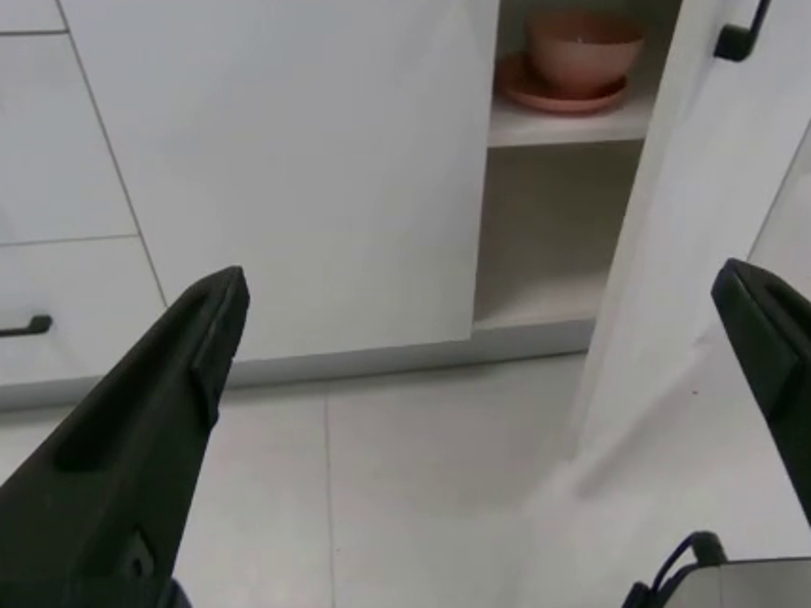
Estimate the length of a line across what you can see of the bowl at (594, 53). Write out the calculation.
Actual size ≈ 12.4 cm
Endpoints: (529, 53), (637, 53)
Size in pixels = 637 − 529 = 108 px
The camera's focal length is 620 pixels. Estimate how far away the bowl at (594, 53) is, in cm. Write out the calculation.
Distance from the camera = focal length × actual size ÷ size in pixels = 620 × 12.4 ÷ 108 = 71.2 cm
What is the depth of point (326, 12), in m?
0.57
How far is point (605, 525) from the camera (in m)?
0.78
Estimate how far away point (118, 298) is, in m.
0.72
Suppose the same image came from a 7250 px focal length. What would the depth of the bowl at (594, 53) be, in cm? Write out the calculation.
Distance from the camera = focal length × actual size ÷ size in pixels = 7250 × 12.4 ÷ 108 = 832.4 cm
